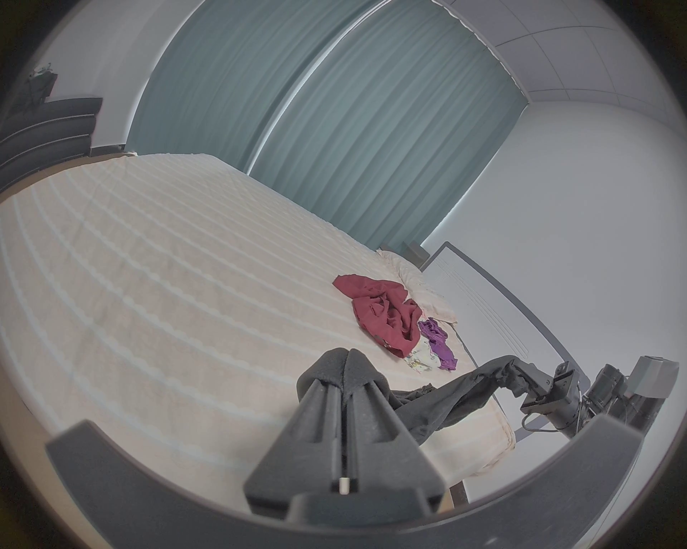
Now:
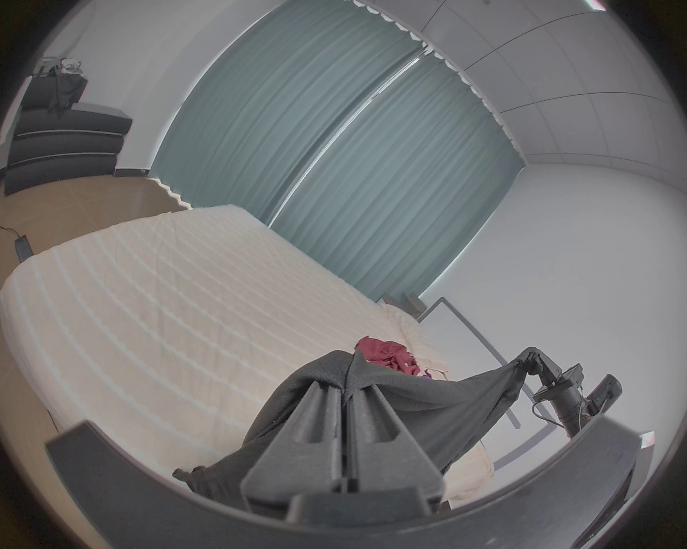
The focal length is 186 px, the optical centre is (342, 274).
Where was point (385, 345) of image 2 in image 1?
[376, 283]
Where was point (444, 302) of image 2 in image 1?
[449, 247]
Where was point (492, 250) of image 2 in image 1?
[500, 188]
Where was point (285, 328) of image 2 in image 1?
[232, 249]
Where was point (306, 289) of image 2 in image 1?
[277, 221]
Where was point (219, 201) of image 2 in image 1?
hidden
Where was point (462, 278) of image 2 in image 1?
[467, 220]
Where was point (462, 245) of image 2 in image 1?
[465, 186]
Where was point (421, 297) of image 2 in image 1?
[423, 245]
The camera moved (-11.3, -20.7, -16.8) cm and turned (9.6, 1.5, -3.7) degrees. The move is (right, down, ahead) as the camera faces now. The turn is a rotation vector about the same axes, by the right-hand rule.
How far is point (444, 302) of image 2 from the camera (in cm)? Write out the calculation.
Same point in image 1: (449, 247)
Lens distortion: too large to triangulate
Depth ~ 167.7 cm
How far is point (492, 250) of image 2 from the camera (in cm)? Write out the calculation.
Same point in image 1: (500, 188)
Lens distortion: too large to triangulate
Depth ~ 152.6 cm
